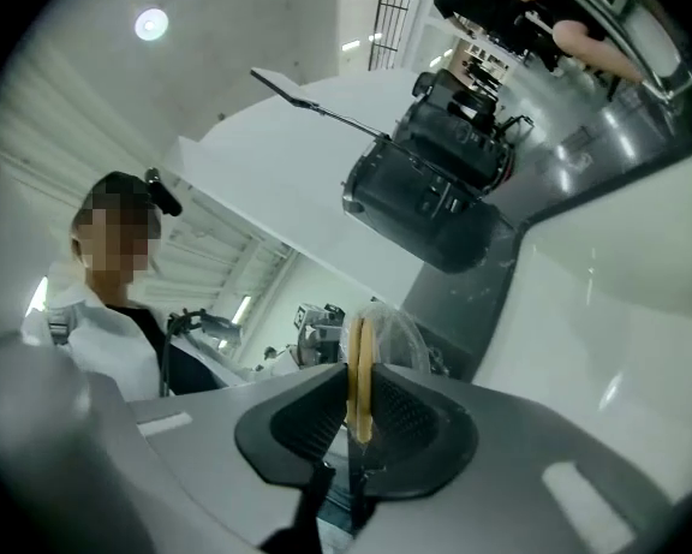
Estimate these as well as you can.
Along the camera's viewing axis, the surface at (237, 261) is 295.7 cm out.
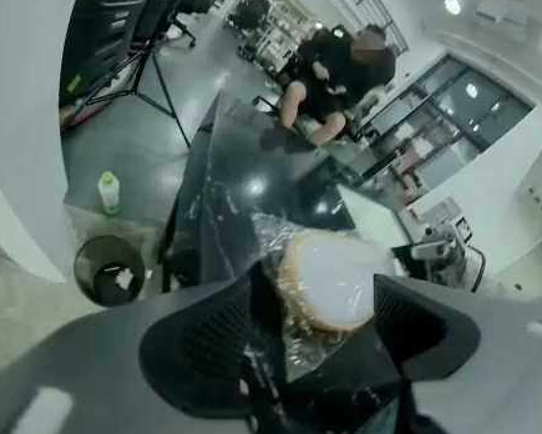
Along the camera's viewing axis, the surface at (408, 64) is 391.1 cm out.
